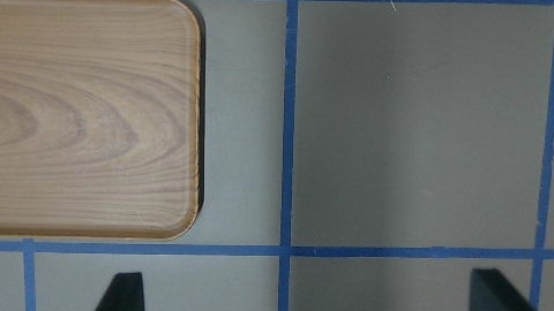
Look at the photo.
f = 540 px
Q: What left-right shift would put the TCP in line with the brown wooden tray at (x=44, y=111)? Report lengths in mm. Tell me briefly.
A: For the brown wooden tray: 213 millimetres left.
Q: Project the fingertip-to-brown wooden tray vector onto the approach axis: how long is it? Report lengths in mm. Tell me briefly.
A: Something like 329 millimetres.
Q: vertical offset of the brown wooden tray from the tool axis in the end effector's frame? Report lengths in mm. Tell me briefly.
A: About 4 millimetres up.
